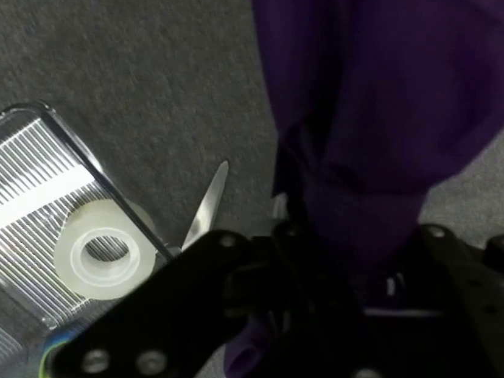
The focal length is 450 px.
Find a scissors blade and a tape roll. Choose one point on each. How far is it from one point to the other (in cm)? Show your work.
Scissors blade: pixel (210, 203), depth ≈ 27.3 cm
Tape roll: pixel (97, 279), depth ≈ 24.3 cm
Offset across the image ≈ 7.0 cm
Depth offset = 27.3 − 24.3 = 3.0 cm
Distance = √(offset across the image² + depth offset²) = √(7.0² + 3.0²) = 7.6 cm
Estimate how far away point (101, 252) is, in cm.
24.9
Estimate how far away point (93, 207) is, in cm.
24.4
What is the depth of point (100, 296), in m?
0.245
